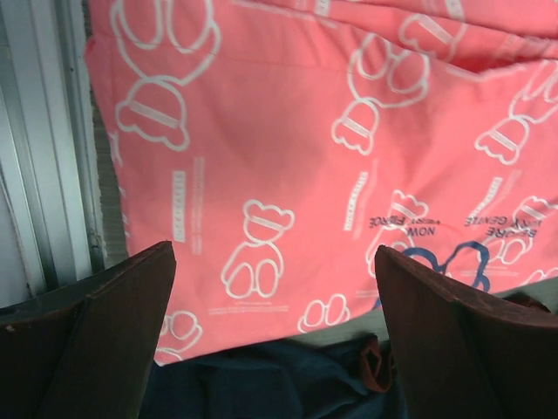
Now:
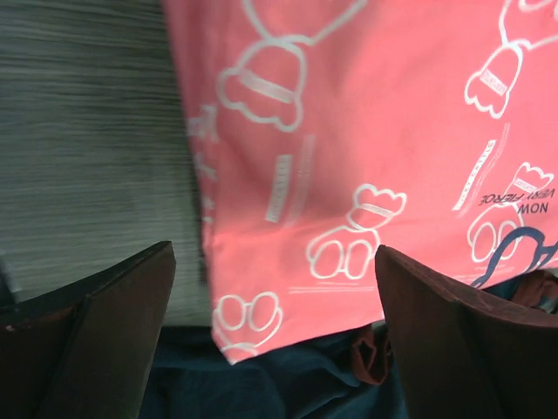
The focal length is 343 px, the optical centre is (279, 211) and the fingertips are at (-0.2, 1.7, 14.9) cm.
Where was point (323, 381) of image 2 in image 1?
[336, 387]
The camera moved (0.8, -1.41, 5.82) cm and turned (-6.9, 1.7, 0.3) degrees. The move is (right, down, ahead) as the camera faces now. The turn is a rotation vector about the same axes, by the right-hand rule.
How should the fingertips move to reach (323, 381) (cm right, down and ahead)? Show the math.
Match in image 1: (336, 387)
Lens distortion: small
Without the rotation = (336, 387) rotated by (6.9, -1.7, -0.3) degrees = (324, 337)
Parallax in y = 337 − 381 = -44 px
Pixels from centre = 337 − 211 = 126 px
Depth = (focal length × move down − pixels from centre × move ahead) / parallax = (343 × (-1.41) − 126 × 5.82) / (-44) = (-483.63 − 733.32) / (-44) = -1216.95 / (-44) = 27.7 cm
Right of the camera ≈ 3.6 cm
Down from the camera ≈ 13.9 cm
From the fingertips = (right, down, depth) − fingertips = (3.6, 13.9, 27.7) − (-0.2, 1.7, 14.9) = (3.8, 12.2, 12.8) cm
Between the fingers? no
